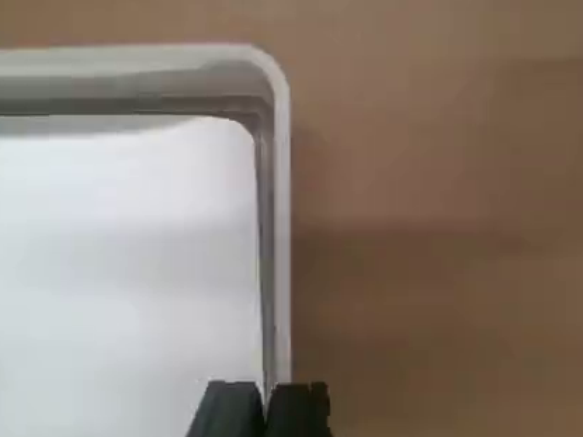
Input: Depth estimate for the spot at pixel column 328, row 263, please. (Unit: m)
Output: About 0.266 m.
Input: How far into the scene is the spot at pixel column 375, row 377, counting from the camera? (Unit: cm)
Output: About 27.6 cm.
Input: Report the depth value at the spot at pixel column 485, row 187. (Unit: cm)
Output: About 25.7 cm.
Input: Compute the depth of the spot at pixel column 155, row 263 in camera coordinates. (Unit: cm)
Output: About 26.8 cm.
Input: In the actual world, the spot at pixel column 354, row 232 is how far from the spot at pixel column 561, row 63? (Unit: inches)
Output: About 4.8 in.
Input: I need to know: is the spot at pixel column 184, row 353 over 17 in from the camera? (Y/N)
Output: N.
